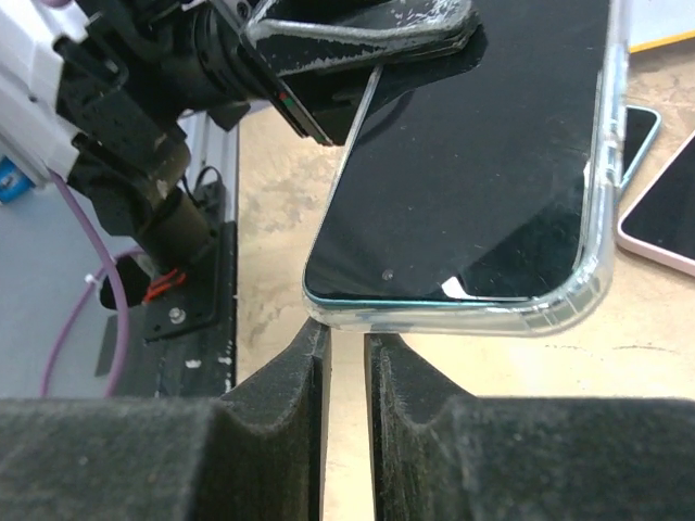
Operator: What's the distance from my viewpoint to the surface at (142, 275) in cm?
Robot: Approx. 46.5 cm
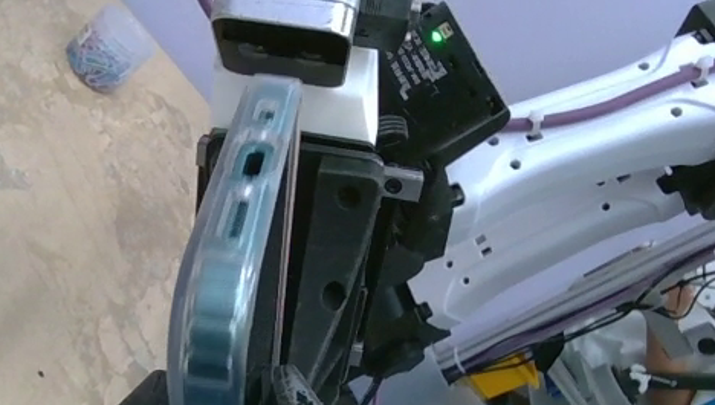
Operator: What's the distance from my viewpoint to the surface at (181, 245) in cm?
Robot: Approx. 56.9 cm
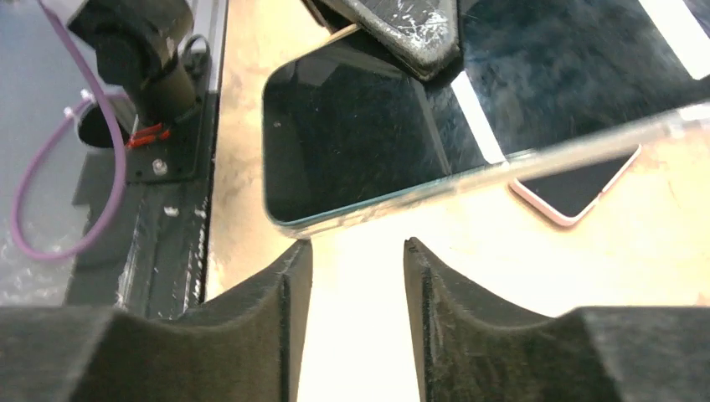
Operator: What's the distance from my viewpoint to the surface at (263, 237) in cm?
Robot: Approx. 34.0 cm
